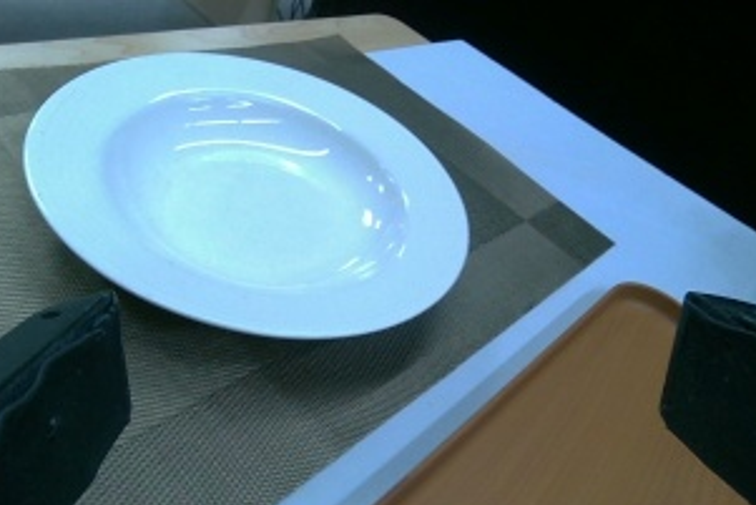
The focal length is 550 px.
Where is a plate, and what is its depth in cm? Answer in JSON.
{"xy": [234, 187], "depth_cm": 30.0}
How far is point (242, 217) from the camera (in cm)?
28.7
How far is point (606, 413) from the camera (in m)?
0.270
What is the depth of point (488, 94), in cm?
50.6
